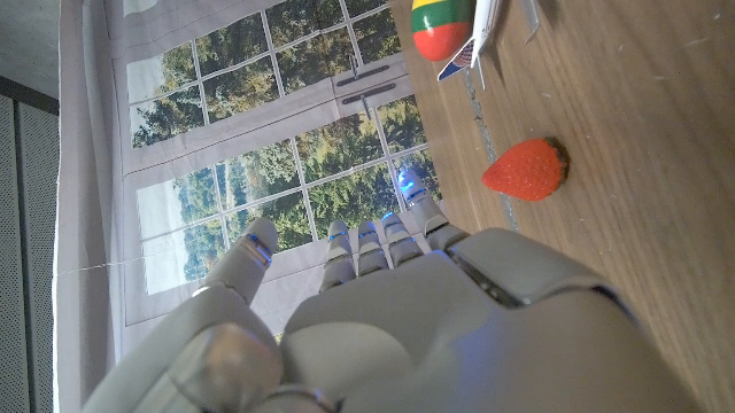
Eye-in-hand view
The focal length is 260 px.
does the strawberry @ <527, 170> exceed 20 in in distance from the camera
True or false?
false
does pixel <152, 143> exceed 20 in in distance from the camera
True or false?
true
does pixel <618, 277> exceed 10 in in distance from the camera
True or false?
false
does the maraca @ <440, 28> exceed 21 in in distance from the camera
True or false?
false
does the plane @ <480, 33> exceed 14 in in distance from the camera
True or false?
false
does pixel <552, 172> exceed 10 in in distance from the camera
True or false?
false
